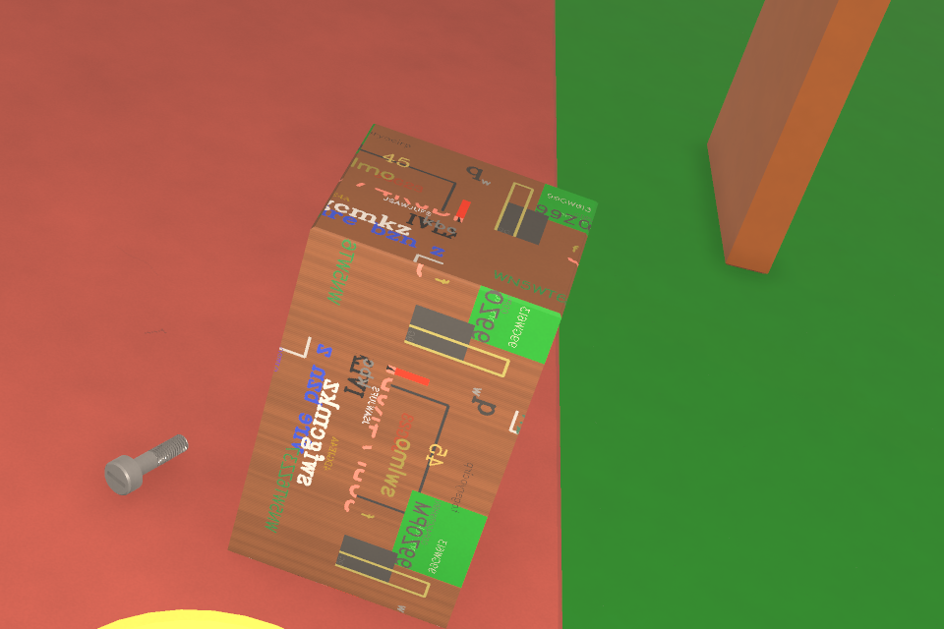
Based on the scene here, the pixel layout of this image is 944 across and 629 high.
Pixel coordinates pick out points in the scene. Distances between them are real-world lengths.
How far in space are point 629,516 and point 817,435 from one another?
1.128ft

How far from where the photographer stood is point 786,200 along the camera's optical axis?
7.717 feet

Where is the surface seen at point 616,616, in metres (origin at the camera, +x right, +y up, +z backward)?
(0.149, -0.312, -1.791)

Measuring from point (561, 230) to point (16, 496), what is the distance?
18.3 centimetres

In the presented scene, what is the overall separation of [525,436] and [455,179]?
0.465 feet

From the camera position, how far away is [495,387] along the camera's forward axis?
1.556ft

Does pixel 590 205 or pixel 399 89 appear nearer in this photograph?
pixel 590 205

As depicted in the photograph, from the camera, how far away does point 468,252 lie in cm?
47.0

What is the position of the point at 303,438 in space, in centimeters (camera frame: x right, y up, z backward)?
(-4.8, -3.6, -49.8)

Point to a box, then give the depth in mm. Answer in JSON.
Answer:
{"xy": [407, 371], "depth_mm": 478}

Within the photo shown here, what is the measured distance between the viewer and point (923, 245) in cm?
262.2

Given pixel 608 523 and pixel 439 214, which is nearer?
pixel 439 214

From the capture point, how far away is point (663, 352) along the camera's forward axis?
2203 mm

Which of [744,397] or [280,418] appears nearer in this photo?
[280,418]

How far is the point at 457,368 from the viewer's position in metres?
0.473

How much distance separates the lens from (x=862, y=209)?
2.661 m

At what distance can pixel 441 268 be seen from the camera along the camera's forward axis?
18.10 inches

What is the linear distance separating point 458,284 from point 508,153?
319 millimetres
